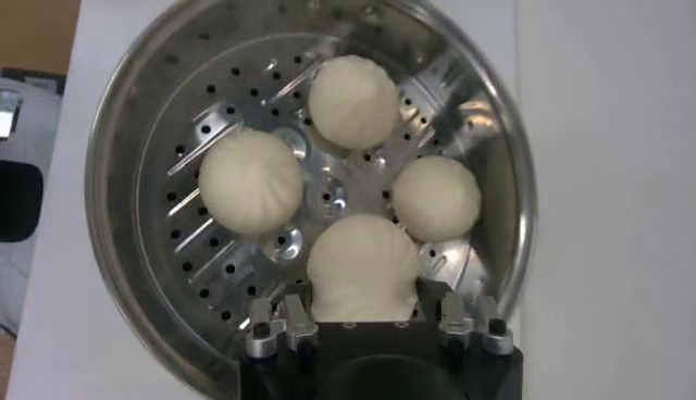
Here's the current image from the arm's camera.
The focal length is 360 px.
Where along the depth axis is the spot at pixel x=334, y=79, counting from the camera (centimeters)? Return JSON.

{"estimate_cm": 27.9}

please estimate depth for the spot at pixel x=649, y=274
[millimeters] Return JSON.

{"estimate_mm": 510}

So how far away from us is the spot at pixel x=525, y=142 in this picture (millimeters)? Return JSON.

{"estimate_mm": 264}

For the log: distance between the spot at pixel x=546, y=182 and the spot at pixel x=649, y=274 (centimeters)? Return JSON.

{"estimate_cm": 20.3}

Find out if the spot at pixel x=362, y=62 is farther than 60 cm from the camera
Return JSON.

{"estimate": false}

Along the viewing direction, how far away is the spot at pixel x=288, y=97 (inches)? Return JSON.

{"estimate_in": 12.0}

